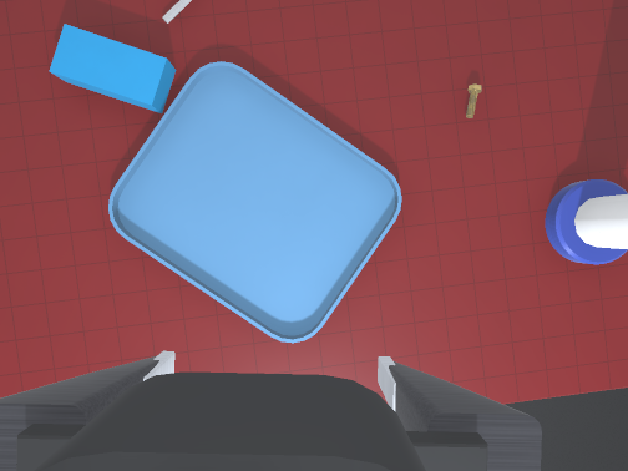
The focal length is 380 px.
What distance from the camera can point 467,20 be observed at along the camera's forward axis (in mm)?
412

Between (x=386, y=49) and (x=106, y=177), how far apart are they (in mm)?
326

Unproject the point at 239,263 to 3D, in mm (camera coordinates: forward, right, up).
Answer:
(405, -78, -30)

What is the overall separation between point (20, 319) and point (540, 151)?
1.906ft

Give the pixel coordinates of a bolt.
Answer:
(472, 100)

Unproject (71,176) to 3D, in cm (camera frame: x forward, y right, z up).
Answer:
(39.9, -25.2, 6.2)

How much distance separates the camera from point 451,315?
16.45 inches

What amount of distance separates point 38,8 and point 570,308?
64.8 centimetres

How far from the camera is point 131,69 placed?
0.37 metres

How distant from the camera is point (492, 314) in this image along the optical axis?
0.42m

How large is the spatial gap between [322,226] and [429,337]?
0.17 meters

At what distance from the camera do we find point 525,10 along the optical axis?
415 millimetres

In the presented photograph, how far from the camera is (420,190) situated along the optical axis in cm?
41.4

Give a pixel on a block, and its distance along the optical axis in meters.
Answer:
[112, 69], 0.371 meters

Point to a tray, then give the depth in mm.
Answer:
[254, 202], 404 mm

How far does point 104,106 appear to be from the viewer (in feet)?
1.31

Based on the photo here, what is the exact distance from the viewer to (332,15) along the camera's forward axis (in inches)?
16.00

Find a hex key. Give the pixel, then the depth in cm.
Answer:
[178, 8], 39.3 cm
